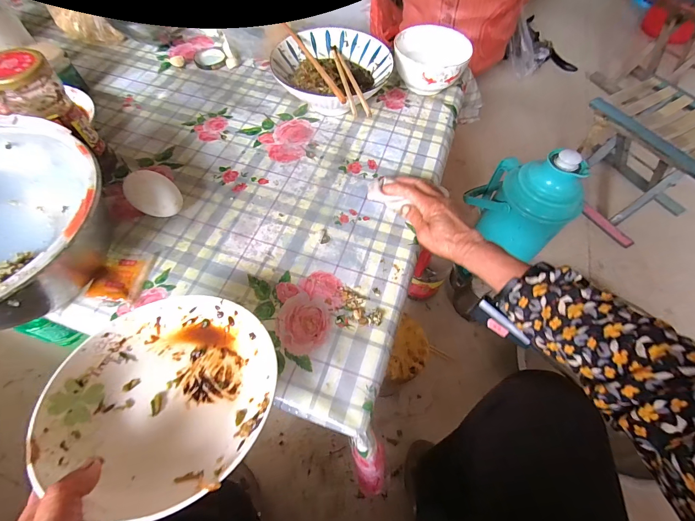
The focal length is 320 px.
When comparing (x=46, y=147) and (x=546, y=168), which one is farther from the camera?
(x=546, y=168)

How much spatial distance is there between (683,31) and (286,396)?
1.689 metres

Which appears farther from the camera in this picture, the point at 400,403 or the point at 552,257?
the point at 552,257

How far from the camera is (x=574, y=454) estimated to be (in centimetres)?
37.7

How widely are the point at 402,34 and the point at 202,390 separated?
61.6cm

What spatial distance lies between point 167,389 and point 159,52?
65.7cm

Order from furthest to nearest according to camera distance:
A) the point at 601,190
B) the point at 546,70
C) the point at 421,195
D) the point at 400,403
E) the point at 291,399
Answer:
the point at 546,70 → the point at 601,190 → the point at 400,403 → the point at 421,195 → the point at 291,399

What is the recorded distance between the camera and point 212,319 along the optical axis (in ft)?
1.066

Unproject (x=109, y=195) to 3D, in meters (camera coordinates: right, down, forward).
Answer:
(-0.336, -0.092, 0.454)

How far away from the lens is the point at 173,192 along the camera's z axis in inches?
15.91

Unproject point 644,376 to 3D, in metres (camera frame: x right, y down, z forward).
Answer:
(0.221, 0.087, 0.240)

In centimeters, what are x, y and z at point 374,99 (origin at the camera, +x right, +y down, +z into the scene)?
(4.7, -28.4, 56.8)

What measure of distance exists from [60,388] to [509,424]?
49.9 cm

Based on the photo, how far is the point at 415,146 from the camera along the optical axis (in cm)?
51.7

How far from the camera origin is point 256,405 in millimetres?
273

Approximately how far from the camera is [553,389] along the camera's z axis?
0.393 meters

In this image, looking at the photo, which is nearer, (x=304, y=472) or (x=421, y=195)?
(x=421, y=195)

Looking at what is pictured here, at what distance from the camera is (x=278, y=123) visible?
0.533 meters

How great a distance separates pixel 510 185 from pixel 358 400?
0.526m

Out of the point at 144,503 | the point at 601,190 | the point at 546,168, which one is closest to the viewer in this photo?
the point at 144,503

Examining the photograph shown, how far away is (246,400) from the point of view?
0.281 metres

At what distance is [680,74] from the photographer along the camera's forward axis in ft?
3.886

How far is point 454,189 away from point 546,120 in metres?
0.587
